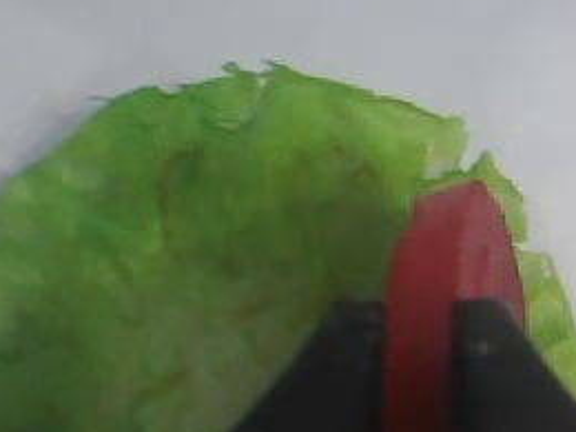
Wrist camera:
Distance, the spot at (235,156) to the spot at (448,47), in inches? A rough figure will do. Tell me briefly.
Looks like 2 inches.
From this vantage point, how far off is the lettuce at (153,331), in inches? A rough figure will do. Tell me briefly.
Depth: 7 inches.
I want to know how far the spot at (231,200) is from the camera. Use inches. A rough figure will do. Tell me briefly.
It's about 7 inches away.
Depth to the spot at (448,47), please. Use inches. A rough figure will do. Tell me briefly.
Looks like 8 inches.
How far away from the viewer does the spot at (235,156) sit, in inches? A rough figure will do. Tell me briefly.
The depth is 7 inches.
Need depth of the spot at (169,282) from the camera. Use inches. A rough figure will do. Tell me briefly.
7 inches from the camera.
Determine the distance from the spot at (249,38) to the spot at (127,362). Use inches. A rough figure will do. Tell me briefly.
The distance is about 3 inches.
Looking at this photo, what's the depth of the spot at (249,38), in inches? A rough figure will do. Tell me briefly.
About 8 inches from the camera.
